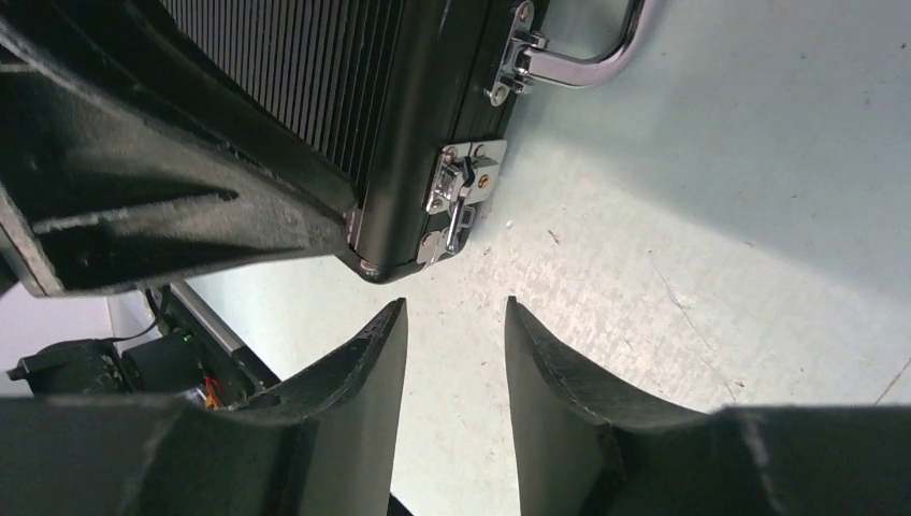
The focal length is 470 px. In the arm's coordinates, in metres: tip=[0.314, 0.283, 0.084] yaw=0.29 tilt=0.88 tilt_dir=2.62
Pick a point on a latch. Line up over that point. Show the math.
Latch: pixel (466, 172)
Spot straight below the gripper: (560, 259)
Offset right in the image ≈ -0.023 m
Offset up in the image ≈ 0.038 m
Image right, in the arm's axes = (cos(yaw), sin(yaw)) = (cos(0.29), sin(0.29)) = (0.958, 0.286)
Image up, in the arm's axes = (-sin(yaw), cos(yaw)) = (-0.286, 0.958)
Move = offset right × image right + offset up × image up = -0.023 × (0.958, 0.286) + 0.038 × (-0.286, 0.958) = (-0.033, 0.030) m
New position = tip + move = (0.314, 0.283) + (-0.033, 0.030) = (0.281, 0.313) m
Length of the move = √((-0.033)² + 0.030²) = 0.045 m
Lined up to begin with (within 0.02 m)? 0.045 ≥ 0.02, so no
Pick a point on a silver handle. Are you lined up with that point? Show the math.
Silver handle: pixel (548, 67)
Spot straight below the gripper: (560, 259)
Offset right in the image ≈ 0.005 m, ignoring height (the point only appears left of the landing spot because of the viewpoint)
Offset up in the image ≈ 0.076 m
Image right, in the arm's axes = (cos(yaw), sin(yaw)) = (cos(0.29), sin(0.29)) = (0.958, 0.286)
Image up, in the arm's axes = (-sin(yaw), cos(yaw)) = (-0.286, 0.958)
Move = offset right × image right + offset up × image up = 0.005 × (0.958, 0.286) + 0.076 × (-0.286, 0.958) = (-0.017, 0.074) m
New position = tip + move = (0.314, 0.283) + (-0.017, 0.074) = (0.297, 0.357) m
Length of the move = √((-0.017)² + 0.074²) = 0.076 m
Lined up (within 0.02 m)? 0.076 ≥ 0.02, so no
